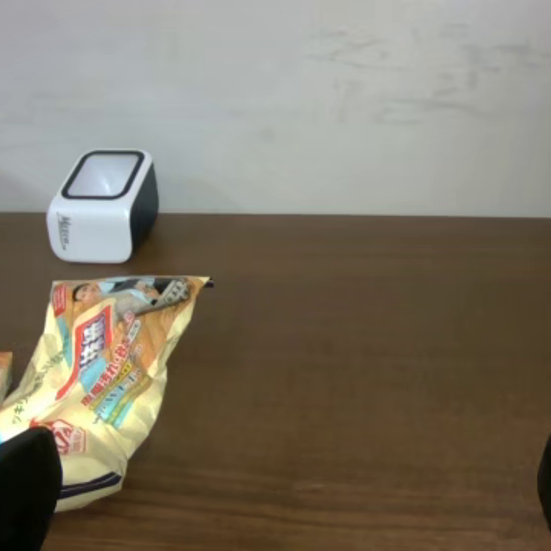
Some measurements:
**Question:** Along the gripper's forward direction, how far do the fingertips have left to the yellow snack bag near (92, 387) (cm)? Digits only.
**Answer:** 18.2

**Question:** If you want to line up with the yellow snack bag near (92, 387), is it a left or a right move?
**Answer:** left

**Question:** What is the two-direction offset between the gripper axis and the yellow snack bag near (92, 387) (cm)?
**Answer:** 13.0 left / 12.4 down

